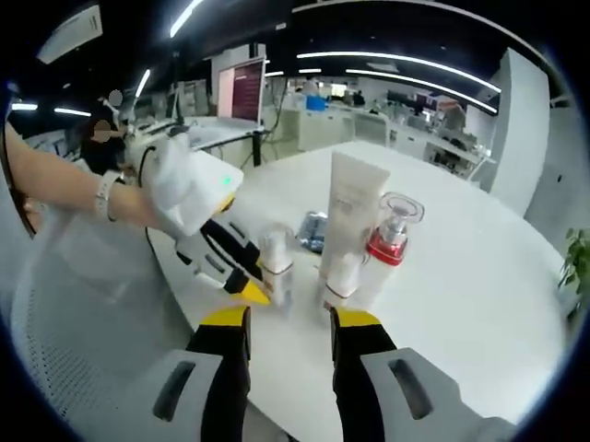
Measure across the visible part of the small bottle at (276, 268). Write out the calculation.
Physical size: about 3.1 cm
Opposite edges: (262, 268), (292, 269)
Apparent size = sqrt((292 - 262)^2 + (269 - 268)^2) = 30 px
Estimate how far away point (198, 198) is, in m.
0.13
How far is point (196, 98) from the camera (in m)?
3.76
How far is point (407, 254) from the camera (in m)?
0.32
